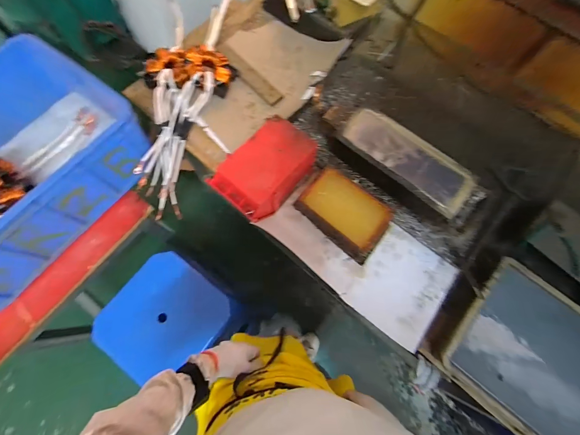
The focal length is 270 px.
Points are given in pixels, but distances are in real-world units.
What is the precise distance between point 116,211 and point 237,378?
58.1 cm

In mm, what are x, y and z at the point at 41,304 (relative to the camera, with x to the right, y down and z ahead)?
(-650, 226, 696)

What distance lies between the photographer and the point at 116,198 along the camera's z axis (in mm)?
776

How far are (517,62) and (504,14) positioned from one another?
0.485ft

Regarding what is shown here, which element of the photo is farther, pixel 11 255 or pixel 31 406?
pixel 31 406

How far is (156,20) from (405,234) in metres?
1.586

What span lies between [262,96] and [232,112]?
0.362ft

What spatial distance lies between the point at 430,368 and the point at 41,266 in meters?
1.433

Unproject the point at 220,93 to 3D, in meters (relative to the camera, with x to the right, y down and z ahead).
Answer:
(-0.218, -0.391, 0.838)

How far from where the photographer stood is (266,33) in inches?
36.89

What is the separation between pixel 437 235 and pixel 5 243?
3.289 ft

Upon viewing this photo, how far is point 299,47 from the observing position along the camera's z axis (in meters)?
0.903

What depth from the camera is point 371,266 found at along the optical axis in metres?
0.661

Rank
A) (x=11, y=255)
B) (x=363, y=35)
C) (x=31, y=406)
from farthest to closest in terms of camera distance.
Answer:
1. (x=31, y=406)
2. (x=363, y=35)
3. (x=11, y=255)

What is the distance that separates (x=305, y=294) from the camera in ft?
4.528

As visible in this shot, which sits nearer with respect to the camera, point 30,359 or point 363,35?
point 363,35

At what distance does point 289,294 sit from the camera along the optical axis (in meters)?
1.351

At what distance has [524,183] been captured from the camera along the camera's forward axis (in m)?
0.974

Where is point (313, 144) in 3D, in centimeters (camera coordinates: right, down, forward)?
(5.6, -17.3, 63.4)

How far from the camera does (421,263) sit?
2.195 ft

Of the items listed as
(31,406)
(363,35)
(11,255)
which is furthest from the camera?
(31,406)

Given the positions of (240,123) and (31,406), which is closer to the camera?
(240,123)

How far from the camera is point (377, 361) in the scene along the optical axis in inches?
53.07
